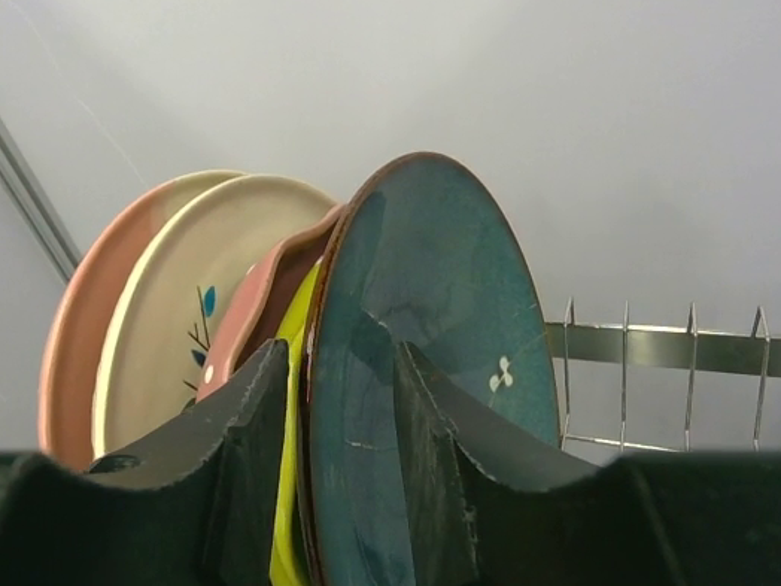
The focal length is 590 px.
- For the teal plate at pixel [424, 269] to end up at the cream plate at pixel [188, 272], does it shift right or left?
- Left.
- Does a forward translation of 3cm carry the gripper's fingertips past the point level with the cream plate at pixel [188, 272]? True or false?
- False.
